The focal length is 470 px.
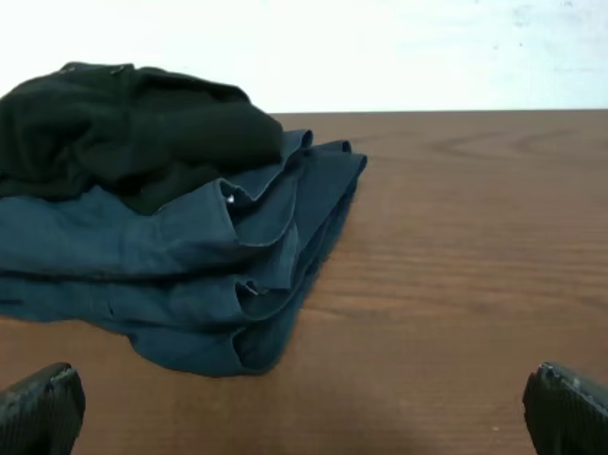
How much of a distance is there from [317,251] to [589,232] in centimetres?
23.2

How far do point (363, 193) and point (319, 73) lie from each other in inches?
8.09

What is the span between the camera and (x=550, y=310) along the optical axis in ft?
1.050

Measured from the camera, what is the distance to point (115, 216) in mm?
294

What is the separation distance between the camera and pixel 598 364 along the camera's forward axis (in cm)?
28.3

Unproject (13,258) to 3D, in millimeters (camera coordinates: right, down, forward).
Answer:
(-169, 18, 273)

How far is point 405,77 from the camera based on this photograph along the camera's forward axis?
57.8cm

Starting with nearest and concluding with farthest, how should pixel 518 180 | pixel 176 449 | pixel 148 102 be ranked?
pixel 176 449
pixel 148 102
pixel 518 180

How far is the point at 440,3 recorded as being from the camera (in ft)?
1.738

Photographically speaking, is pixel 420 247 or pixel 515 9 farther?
pixel 515 9

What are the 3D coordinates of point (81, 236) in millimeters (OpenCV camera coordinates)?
(-128, 5, 271)

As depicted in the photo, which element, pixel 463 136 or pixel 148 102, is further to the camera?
pixel 463 136

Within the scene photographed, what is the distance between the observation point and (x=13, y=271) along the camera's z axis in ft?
0.946

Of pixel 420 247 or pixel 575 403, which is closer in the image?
pixel 575 403

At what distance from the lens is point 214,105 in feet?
1.119

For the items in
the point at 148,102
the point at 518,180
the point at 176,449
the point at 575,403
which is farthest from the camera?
the point at 518,180

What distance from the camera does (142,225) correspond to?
268mm

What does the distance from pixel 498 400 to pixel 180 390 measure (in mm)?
181

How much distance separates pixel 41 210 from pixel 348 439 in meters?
0.224

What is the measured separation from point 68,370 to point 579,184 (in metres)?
0.482

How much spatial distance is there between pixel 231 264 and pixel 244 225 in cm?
3.8

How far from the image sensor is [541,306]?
32.3cm

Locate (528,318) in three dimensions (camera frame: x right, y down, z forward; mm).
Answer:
(151, 61, 314)
